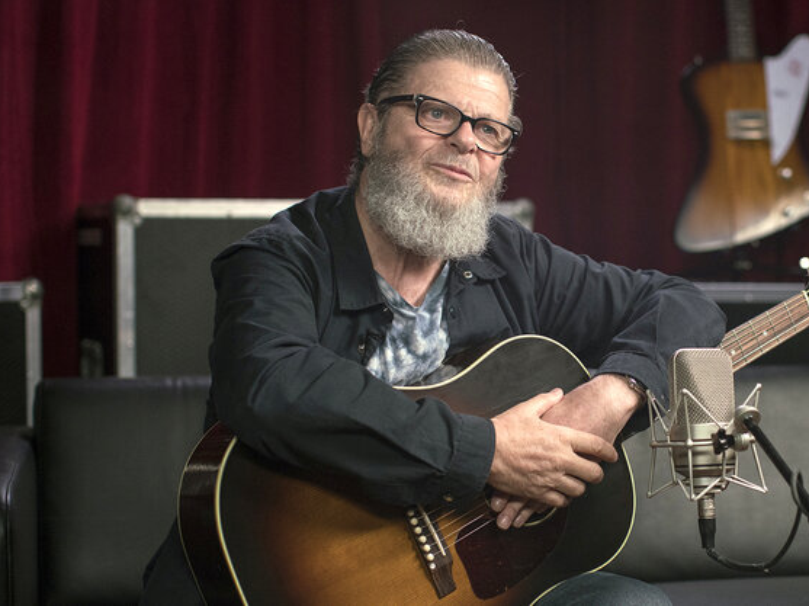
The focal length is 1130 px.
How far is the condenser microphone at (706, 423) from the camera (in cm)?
131.1
